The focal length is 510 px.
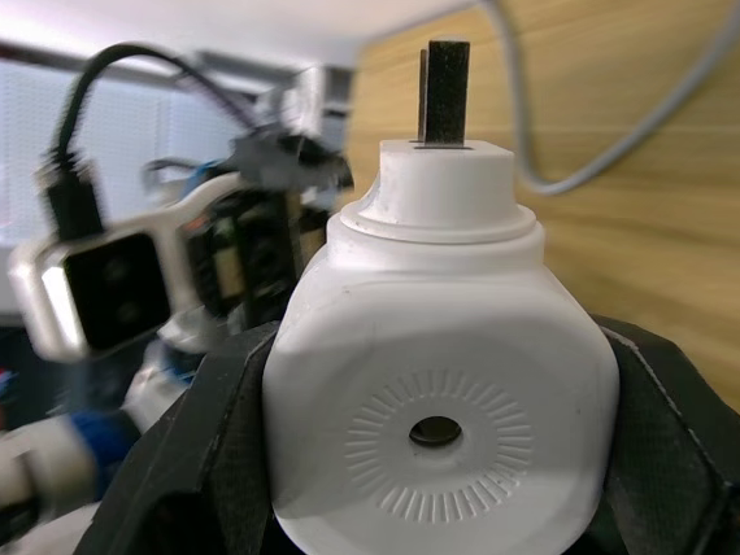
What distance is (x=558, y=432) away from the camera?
0.077 metres

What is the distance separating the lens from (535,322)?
72 mm

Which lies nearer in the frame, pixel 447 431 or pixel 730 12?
pixel 447 431

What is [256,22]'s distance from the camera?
2.158 ft

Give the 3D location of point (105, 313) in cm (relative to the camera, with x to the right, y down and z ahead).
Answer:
(-9.4, 1.3, 18.1)

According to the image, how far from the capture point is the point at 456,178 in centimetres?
7.5

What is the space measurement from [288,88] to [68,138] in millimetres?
834

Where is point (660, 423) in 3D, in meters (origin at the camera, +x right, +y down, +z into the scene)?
(0.040, 0.020, 0.068)

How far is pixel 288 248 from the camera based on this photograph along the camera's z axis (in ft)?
0.703

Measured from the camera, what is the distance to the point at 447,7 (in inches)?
18.58

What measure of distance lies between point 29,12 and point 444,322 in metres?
0.958

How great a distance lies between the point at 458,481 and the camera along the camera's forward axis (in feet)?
0.272

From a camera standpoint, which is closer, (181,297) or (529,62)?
(181,297)

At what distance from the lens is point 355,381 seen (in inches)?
2.95

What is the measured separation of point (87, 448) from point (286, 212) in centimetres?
21.6

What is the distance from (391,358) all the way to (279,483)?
0.096ft

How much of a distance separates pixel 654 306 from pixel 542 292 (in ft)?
0.748

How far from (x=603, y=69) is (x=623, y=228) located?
10.3 centimetres

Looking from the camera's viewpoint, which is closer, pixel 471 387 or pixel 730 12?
pixel 471 387

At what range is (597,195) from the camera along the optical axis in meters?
0.299

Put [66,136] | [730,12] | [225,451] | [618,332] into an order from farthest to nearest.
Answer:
[730,12]
[66,136]
[618,332]
[225,451]

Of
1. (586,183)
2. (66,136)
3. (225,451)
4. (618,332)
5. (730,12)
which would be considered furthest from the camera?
(586,183)

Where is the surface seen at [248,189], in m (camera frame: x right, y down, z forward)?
(-0.049, -0.036, 0.208)
